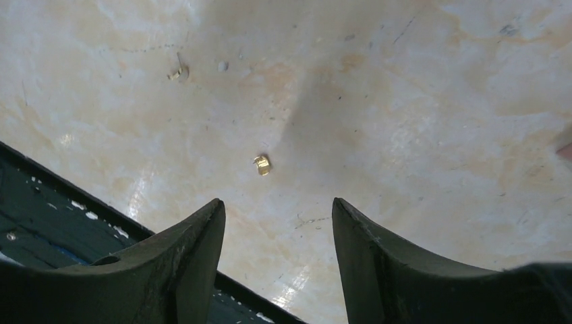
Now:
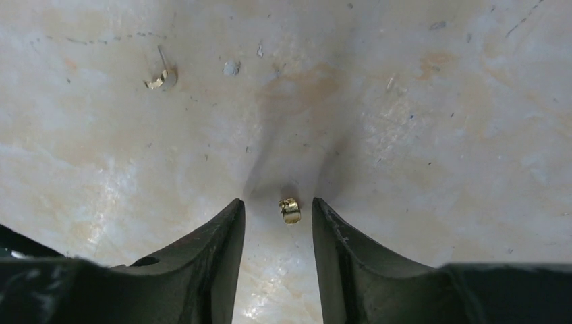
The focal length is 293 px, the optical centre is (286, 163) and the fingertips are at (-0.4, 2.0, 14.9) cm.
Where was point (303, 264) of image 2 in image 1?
[274, 210]
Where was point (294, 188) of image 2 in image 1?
[265, 149]
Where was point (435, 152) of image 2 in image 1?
[358, 123]
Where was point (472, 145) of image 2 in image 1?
[382, 117]
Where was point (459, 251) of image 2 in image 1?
[385, 198]
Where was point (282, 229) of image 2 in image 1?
[259, 181]
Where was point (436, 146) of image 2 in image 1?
[358, 118]
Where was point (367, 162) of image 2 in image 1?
[313, 130]
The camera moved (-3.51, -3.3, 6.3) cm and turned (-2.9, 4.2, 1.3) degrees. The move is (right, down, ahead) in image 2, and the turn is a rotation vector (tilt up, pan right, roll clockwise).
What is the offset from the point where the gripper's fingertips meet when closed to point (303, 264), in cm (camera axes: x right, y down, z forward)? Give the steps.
Match in image 1: (274, 210)
Lens distortion: small
Without the rotation = (274, 210) rotated by (2.9, -4.2, -1.3) degrees = (253, 196)
Disparity in y = 196 - 264 = -68 px
Pixels from centre = 196 - 163 = 33 px
Depth = (focal length * move down - pixels from centre * move ahead) / disparity = (293 * (-3.3) - 33 * 6.3) / (-68) = (-966.9 - 207.9) / (-68) = -1174.8 / (-68) = 17.3 cm
Right of the camera = (x - centre x) * depth / focal length = (303 - 286) * 17.3 / 293 = 1.0 cm
Down from the camera = (y - centre y) * depth / focal length = (264 - 163) * 17.3 / 293 = 6.0 cm
Offset = (right, down, depth) - fingertips = (1.0, 6.0, 17.3) - (-0.4, 2.0, 14.9) = (1.4, 4.0, 2.4) cm
Between the fingers? no
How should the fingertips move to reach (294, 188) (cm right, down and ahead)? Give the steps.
Match in image 1: (265, 149)
Lens distortion: small
Without the rotation = (265, 149) rotated by (2.9, -4.2, -1.3) degrees = (243, 135)
Disparity in y = 135 - 188 = -53 px
Pixels from centre = 135 - 163 = -28 px
Depth = (focal length * move down - pixels from centre * move ahead) / disparity = (293 * (-3.3) - (-28) * 6.3) / (-53) = (-966.9 - (-176.4)) / (-53) = -790.5 / (-53) = 14.9 cm
Right of the camera = (x - centre x) * depth / focal length = (294 - 286) * 14.9 / 293 = 0.4 cm
Down from the camera = (y - centre y) * depth / focal length = (188 - 163) * 14.9 / 293 = 1.3 cm
Offset = (right, down, depth) - fingertips = (0.4, 1.3, 14.9) - (-0.4, 2.0, 14.9) = (0.8, -0.7, 0.0) cm
Between the fingers? maybe
